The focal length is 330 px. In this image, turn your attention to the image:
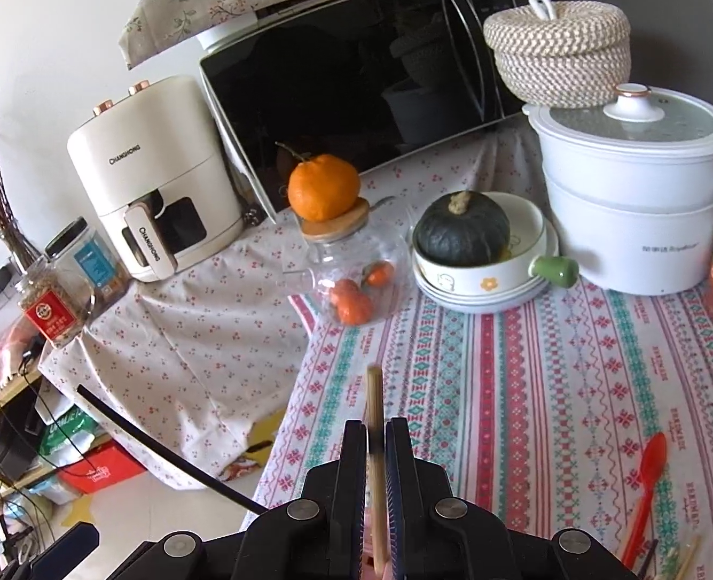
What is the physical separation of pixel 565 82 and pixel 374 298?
13.81 inches

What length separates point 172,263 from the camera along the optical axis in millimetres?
529

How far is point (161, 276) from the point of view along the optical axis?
531mm

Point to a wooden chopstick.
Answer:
(375, 418)

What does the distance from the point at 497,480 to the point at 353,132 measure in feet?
1.508

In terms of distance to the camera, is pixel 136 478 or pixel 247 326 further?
pixel 136 478

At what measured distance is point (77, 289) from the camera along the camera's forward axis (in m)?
0.575

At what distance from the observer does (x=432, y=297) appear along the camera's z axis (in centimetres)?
44.0

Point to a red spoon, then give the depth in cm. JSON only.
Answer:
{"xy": [646, 493], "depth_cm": 20.7}

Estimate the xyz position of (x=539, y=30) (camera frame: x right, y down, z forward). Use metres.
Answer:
(0.174, -0.261, 0.296)

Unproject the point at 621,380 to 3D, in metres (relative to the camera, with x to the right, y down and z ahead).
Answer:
(0.244, 0.079, 0.298)

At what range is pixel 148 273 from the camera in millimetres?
591

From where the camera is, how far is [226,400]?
26.70 inches

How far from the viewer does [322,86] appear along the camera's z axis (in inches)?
18.64

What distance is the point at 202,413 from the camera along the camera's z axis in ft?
2.159

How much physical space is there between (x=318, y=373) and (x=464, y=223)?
0.765ft

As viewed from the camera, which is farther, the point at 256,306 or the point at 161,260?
the point at 256,306

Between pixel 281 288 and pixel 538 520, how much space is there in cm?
51.7

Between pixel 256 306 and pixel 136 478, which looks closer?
pixel 256 306
